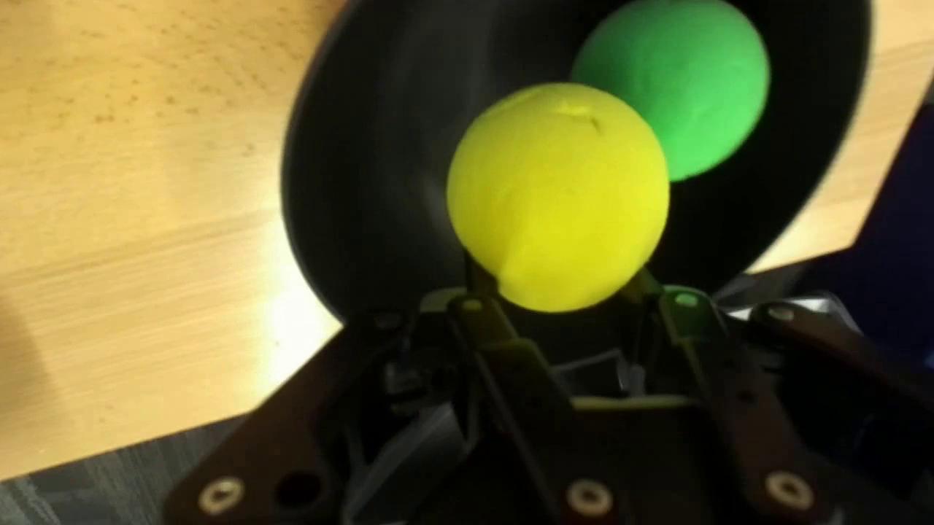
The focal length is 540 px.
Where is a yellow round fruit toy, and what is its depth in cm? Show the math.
Position in the image: (559, 176)
Opposite edges: (475, 259), (648, 125)
Apparent size = sqrt((648 - 475)^2 + (259 - 125)^2) = 219 px
Physical size: about 5.4 cm
Distance from the camera = focal length * physical size / apparent size = 540 * 5.4 / 219 = 13.3 cm
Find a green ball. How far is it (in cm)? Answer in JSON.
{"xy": [673, 55], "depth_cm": 13.7}
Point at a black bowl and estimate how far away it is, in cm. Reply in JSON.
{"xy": [423, 59], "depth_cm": 18.5}
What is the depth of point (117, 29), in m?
0.162
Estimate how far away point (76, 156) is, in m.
0.184
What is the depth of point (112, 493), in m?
1.808
